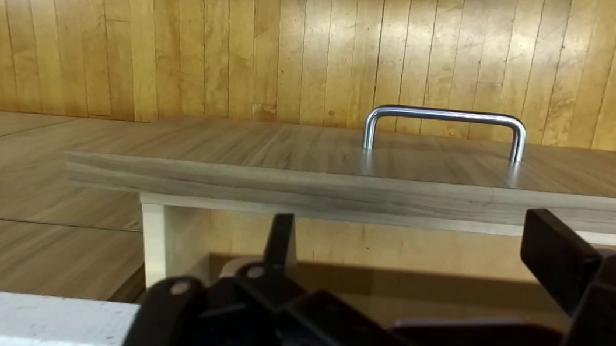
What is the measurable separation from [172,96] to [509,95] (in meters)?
0.773

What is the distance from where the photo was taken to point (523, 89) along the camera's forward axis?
940 millimetres

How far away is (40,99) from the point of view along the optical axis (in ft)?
3.478

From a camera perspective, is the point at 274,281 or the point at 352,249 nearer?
the point at 274,281

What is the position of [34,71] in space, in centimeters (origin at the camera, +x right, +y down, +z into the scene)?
(-64.2, -23.7, 104.6)

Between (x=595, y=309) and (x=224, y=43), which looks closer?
(x=595, y=309)

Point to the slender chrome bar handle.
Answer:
[445,114]

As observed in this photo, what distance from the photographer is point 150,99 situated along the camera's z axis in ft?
3.399

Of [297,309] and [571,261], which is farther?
[571,261]

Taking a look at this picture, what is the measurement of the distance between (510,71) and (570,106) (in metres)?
0.158

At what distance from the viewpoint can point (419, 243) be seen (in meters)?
0.340

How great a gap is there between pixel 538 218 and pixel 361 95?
2.812 ft

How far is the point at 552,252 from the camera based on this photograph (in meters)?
0.136

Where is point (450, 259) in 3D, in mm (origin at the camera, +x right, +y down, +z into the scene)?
(116, 70, 340)

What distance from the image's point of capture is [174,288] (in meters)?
0.107

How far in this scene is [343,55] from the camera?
3.167 feet

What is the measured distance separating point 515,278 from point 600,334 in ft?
0.929

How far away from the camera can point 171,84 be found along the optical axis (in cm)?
102.2
